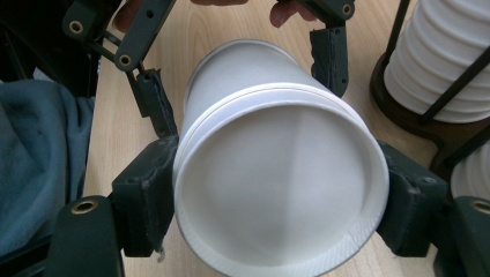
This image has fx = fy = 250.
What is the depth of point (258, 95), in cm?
6.5
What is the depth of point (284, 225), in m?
0.076
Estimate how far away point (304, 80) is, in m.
0.072
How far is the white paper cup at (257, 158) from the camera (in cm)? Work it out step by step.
Physical span ≈ 5.7 cm
Opposite edges: (176, 158), (383, 158)
Span in the image = 383 − 176 = 207 px
Depth = focal length × physical span / span in the image = 250 × 5.7 / 207 = 6.9 cm
